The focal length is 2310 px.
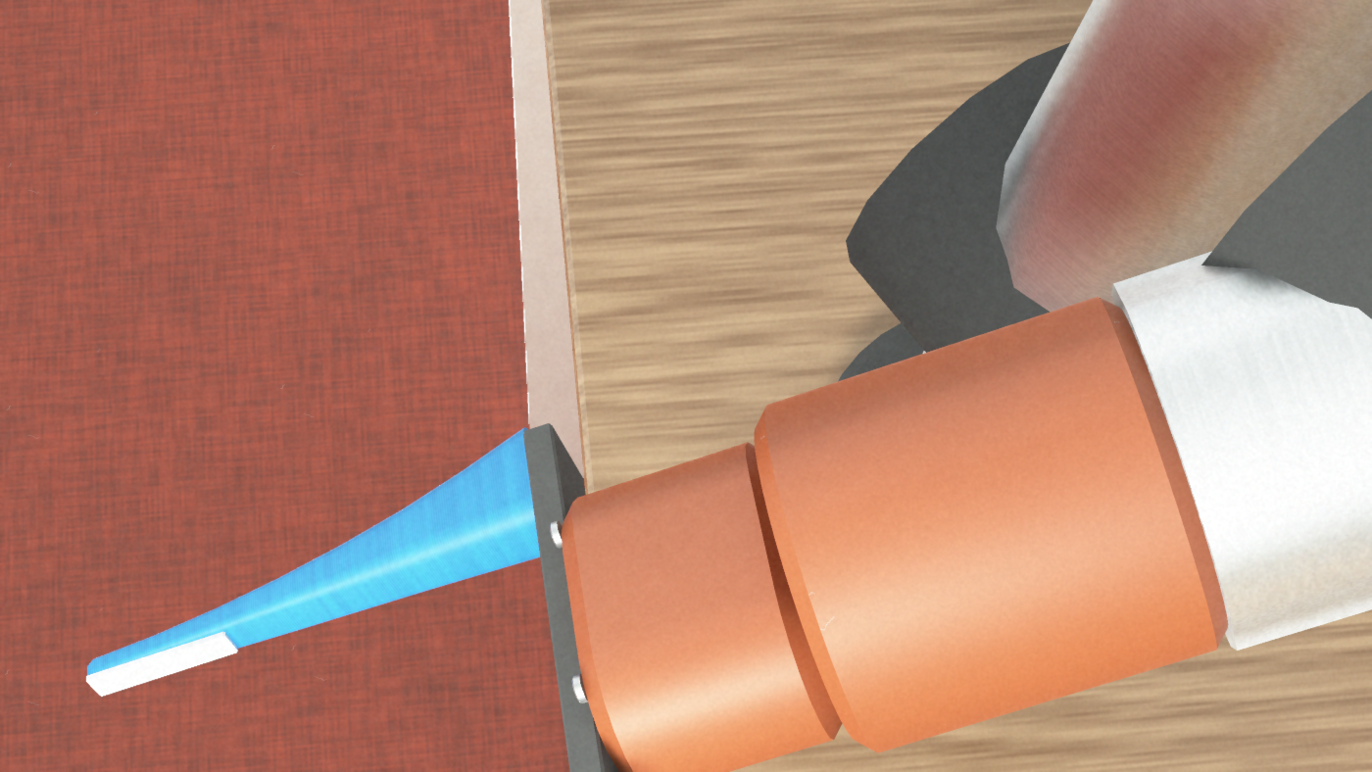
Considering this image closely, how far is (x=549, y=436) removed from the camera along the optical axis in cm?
44.1

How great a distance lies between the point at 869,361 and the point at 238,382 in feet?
2.916

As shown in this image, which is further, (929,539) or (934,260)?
(934,260)

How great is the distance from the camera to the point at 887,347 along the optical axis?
76.9cm

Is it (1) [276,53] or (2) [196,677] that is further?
(1) [276,53]

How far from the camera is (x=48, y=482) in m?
1.544

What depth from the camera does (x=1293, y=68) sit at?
0.475 m

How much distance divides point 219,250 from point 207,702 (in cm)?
32.2

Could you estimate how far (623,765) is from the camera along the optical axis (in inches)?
15.69

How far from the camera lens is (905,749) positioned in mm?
754

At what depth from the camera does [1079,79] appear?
0.529 m

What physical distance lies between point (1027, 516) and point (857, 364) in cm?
39.2

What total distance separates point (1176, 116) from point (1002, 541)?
161 millimetres

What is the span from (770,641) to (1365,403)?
10.4 centimetres

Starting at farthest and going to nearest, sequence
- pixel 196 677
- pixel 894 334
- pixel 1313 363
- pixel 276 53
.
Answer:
pixel 276 53 → pixel 196 677 → pixel 894 334 → pixel 1313 363

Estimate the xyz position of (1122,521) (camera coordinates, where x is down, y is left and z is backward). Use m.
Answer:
(0.022, -0.071, -0.374)

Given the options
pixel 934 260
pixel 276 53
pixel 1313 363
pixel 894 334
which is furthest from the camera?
pixel 276 53

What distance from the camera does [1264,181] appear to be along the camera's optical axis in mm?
515

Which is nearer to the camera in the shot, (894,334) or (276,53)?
(894,334)

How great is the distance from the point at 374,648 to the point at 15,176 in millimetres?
431

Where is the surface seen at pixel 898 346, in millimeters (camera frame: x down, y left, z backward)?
(-13, -70, -769)

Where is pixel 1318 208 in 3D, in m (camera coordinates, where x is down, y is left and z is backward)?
(-0.029, -0.102, -0.372)

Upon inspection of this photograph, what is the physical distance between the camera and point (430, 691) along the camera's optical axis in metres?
1.504
